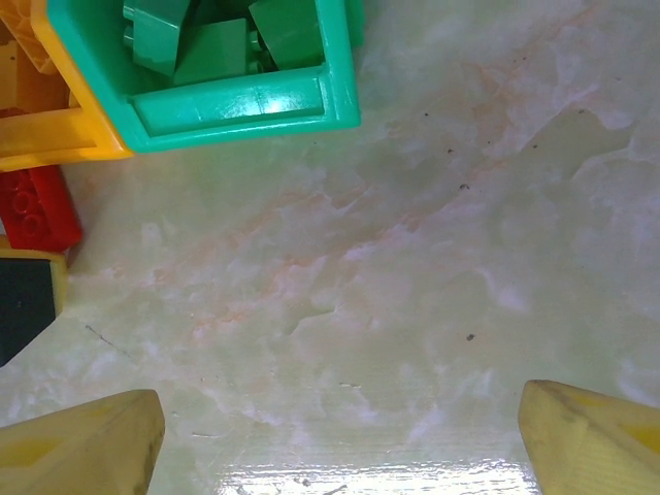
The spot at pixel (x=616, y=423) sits 69 mm from the camera.
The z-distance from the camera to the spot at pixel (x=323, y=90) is 171 mm.
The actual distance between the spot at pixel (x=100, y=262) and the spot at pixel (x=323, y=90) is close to 174 mm.
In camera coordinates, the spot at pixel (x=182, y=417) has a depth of 223 mm.
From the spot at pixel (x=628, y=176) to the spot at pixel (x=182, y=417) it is 255 mm.
